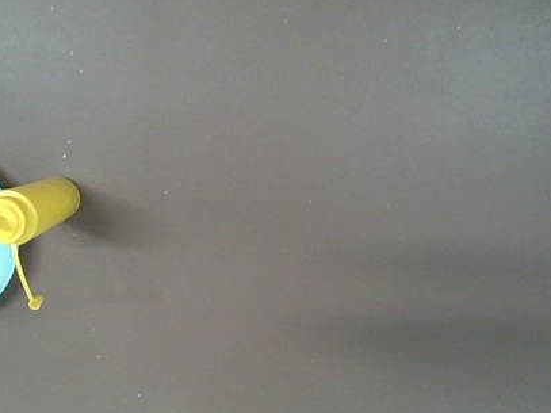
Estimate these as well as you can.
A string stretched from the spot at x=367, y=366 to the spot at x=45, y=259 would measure 38.9 cm.
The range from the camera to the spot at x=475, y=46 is 56.5 cm.
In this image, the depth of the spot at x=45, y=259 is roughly 56.2 cm.
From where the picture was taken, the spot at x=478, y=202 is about 59.0 cm away.
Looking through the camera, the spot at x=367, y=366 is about 61.0 cm away.
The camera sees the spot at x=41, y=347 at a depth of 57.8 cm.
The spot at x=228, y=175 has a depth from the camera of 56.3 cm.
